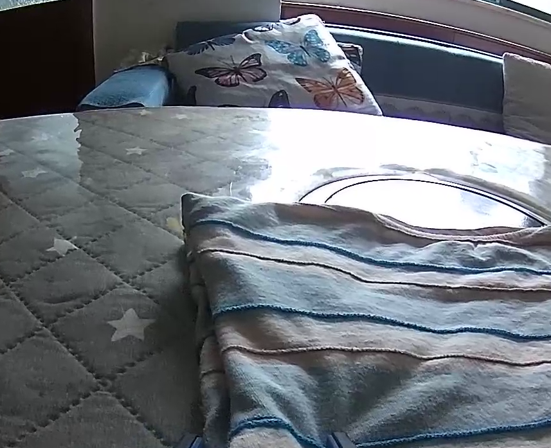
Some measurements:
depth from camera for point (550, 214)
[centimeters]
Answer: Around 40.9 centimeters
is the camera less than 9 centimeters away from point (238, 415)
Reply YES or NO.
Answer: NO
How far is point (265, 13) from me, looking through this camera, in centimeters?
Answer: Around 189.0 centimeters
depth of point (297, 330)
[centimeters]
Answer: Around 19.8 centimeters
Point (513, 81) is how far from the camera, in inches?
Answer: Around 72.4 inches
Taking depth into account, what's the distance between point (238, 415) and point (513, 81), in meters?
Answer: Around 2.106 meters
